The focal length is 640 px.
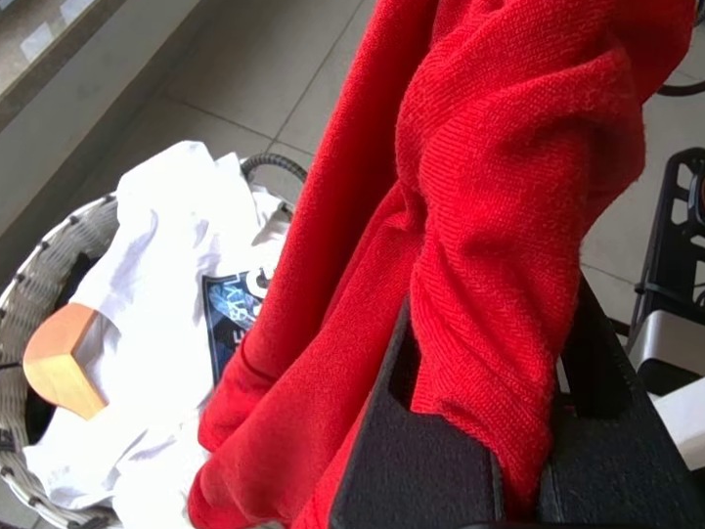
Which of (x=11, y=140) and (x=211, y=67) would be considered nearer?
(x=11, y=140)

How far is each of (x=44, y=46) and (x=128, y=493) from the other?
0.624m

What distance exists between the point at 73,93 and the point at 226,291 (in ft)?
1.724

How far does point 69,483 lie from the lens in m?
0.616

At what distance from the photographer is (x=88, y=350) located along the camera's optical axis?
67.4 cm

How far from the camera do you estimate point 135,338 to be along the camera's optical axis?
0.680 meters

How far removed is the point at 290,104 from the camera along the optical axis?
1250 millimetres

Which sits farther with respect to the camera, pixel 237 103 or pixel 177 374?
pixel 237 103

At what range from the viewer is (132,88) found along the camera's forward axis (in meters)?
1.161

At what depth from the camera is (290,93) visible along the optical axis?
1.260 metres

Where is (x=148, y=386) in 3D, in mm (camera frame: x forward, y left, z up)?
(649, 196, -119)

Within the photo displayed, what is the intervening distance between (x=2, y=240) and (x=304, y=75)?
0.609 metres

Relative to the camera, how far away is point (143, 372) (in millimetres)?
658

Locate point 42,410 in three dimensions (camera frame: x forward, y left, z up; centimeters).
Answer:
(68.5, 31.0, -14.7)

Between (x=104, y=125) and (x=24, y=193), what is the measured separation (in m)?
0.184

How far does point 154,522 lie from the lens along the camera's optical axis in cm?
59.2

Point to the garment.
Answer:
[491, 137]
